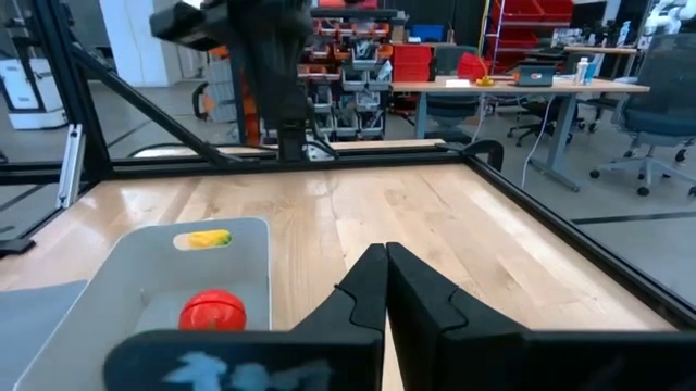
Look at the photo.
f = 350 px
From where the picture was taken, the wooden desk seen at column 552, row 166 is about 2933 mm away.
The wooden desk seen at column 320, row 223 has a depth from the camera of 504 mm.
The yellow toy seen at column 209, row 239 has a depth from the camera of 368 mm.
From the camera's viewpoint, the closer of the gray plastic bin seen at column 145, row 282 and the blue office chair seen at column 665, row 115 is the gray plastic bin.
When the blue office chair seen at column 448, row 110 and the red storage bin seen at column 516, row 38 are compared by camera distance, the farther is the red storage bin.
